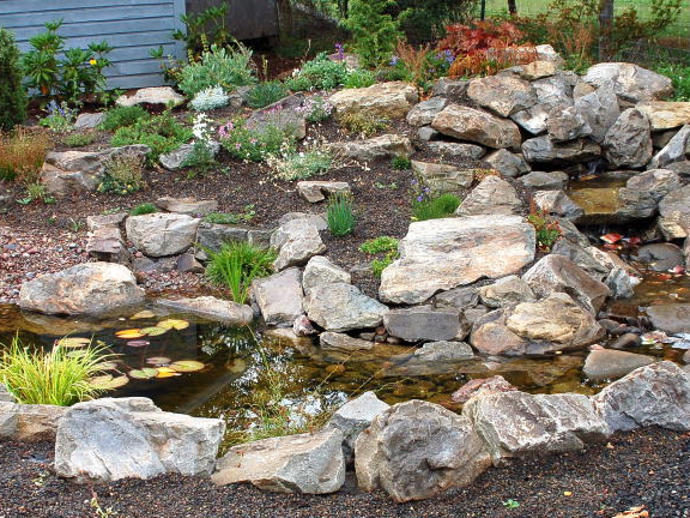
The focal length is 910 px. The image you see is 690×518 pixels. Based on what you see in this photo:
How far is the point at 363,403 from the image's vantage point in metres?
5.55

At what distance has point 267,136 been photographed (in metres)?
10.5

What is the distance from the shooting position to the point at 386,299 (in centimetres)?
798

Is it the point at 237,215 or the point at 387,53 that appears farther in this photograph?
the point at 387,53

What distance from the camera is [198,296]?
8.63 m

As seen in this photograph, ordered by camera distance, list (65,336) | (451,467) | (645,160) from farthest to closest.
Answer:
(645,160) > (65,336) > (451,467)

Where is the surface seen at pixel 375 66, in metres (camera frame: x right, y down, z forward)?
(0.42, -2.66, 12.56)

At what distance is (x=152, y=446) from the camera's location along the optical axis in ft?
15.8

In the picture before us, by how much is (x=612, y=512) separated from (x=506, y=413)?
861mm

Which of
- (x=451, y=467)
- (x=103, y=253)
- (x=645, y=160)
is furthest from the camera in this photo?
(x=645, y=160)

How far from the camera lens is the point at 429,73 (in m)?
12.2

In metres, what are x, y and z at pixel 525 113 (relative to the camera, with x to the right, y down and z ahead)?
(2.22, -1.79, 11.14)

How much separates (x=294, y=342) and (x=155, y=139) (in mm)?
4038

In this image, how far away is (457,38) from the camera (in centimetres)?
1257

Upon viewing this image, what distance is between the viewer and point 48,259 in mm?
9274

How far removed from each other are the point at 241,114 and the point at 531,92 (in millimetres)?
3634

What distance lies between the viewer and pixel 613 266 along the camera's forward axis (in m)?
8.53

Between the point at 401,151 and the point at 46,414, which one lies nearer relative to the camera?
the point at 46,414

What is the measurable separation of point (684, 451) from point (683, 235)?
16.4 ft

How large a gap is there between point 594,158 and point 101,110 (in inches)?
271

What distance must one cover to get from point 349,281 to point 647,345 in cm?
263

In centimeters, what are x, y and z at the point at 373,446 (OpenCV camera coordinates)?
(15, 98, 476)

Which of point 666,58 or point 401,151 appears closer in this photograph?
point 401,151
